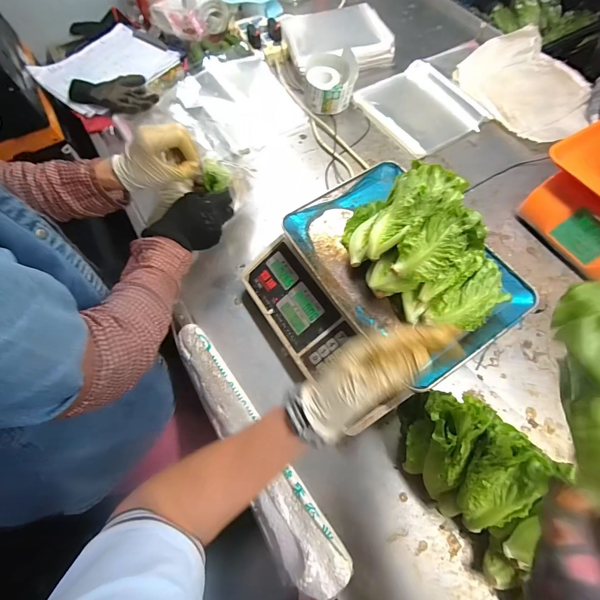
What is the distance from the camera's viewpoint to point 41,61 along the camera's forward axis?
830 millimetres

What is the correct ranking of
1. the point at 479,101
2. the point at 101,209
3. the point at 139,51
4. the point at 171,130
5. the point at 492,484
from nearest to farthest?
the point at 492,484
the point at 171,130
the point at 101,209
the point at 479,101
the point at 139,51

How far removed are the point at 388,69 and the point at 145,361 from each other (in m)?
0.92

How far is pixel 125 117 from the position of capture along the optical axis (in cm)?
72.0

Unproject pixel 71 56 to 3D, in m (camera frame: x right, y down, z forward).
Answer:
(-0.576, -0.614, 0.783)

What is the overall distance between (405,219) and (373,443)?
0.33 m

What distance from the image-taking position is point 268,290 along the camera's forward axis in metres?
0.52

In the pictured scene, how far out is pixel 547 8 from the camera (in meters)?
1.06

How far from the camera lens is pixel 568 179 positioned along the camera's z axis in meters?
0.53

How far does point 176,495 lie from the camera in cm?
28.8

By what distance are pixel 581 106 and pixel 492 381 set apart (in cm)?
73.0

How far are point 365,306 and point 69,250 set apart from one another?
1.176 feet

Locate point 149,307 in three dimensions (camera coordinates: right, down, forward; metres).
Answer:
(-0.176, 0.009, 0.361)

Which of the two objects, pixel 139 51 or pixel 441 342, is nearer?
pixel 441 342

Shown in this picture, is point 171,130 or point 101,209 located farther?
point 101,209

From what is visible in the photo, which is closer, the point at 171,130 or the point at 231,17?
the point at 171,130

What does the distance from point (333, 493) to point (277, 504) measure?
0.10 m

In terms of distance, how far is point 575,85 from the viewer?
0.74m

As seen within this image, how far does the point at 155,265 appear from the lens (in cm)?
39.0

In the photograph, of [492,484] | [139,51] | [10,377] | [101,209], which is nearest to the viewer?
[10,377]

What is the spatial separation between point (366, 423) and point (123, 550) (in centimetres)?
29.5

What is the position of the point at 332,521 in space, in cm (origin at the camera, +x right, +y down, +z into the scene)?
(4.6, 30.7, 42.9)

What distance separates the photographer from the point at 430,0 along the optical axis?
3.072ft
